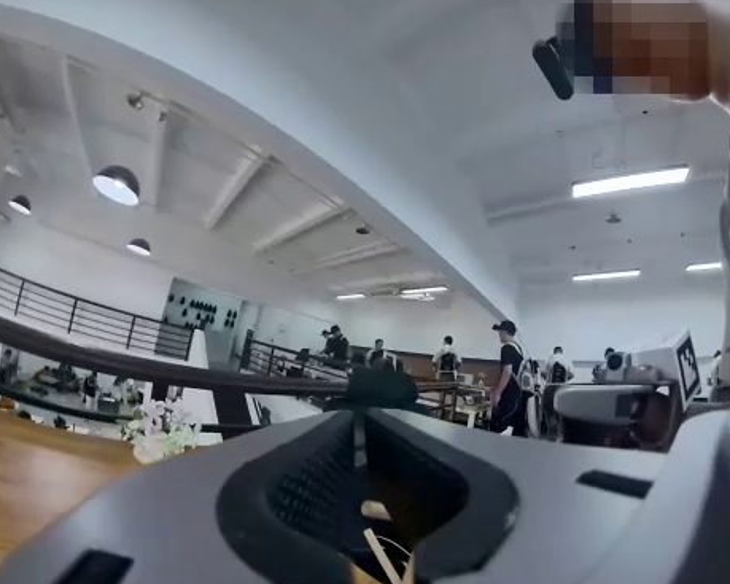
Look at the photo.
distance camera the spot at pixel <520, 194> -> 298.2 cm
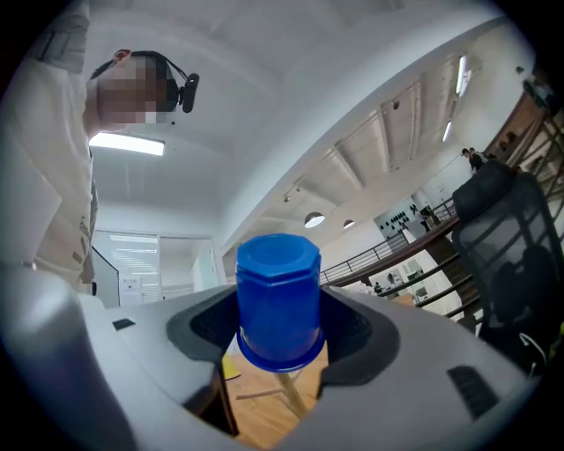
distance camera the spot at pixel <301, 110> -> 134.9 cm
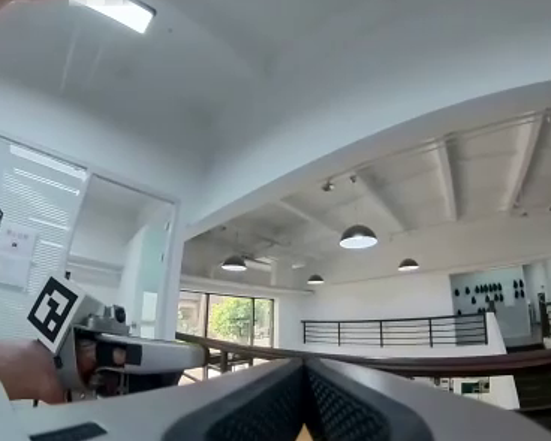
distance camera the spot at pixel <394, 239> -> 618.5 cm
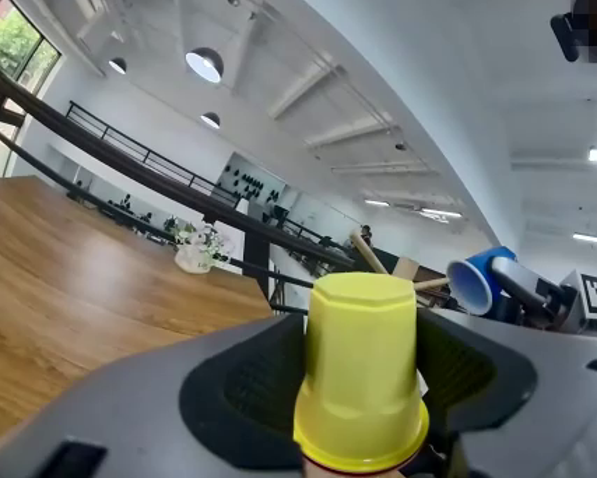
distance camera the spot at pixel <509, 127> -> 176.4 cm
